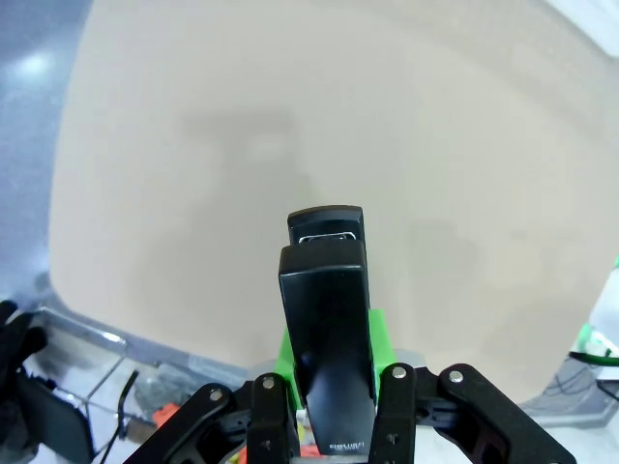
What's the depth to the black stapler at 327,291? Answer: Depth: 11 cm.
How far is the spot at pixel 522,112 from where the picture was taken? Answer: Somewhere near 25 cm.
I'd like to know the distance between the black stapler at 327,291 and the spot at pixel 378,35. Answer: Roughly 21 cm.
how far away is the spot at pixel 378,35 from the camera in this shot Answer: Looks like 23 cm.
